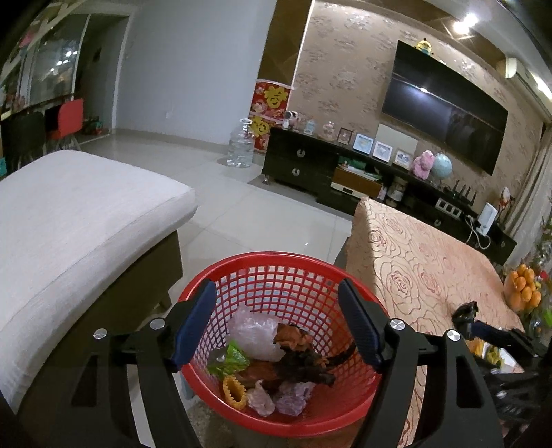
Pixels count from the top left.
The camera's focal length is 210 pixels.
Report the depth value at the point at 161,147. I'd estimate 196.4 centimeters.
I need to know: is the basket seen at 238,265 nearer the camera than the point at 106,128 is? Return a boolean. True
